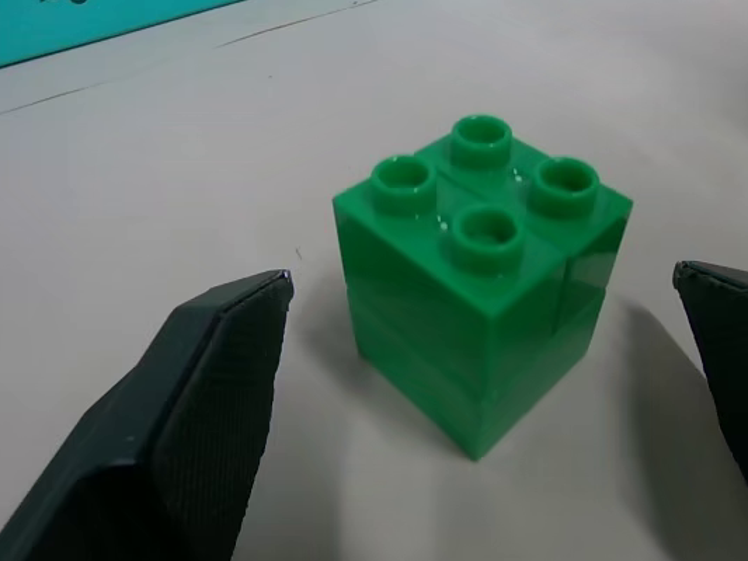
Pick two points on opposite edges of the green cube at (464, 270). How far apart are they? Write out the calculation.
Physical size ≈ 4.6 cm
Edge pixels: (374, 366), (570, 159)
Apparent size = √((570 - 374)² + (366 - 159)²) = 285 px
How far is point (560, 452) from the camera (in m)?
0.085
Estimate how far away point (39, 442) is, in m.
0.083
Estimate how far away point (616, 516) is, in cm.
7.7
